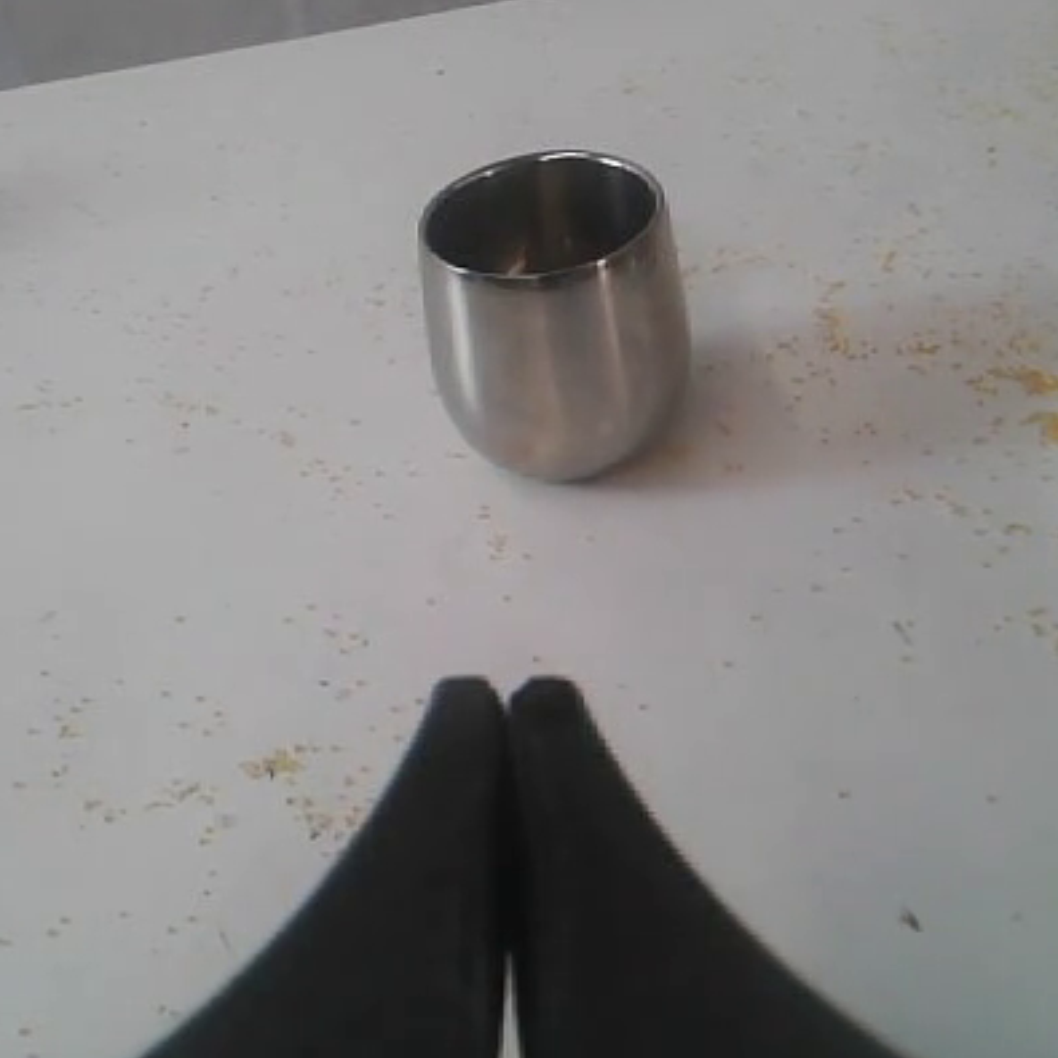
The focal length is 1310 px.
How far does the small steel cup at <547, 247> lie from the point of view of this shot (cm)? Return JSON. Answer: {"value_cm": 39.1}
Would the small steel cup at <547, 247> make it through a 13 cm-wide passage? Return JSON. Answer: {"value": true}
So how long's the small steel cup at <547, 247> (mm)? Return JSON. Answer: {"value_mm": 94}
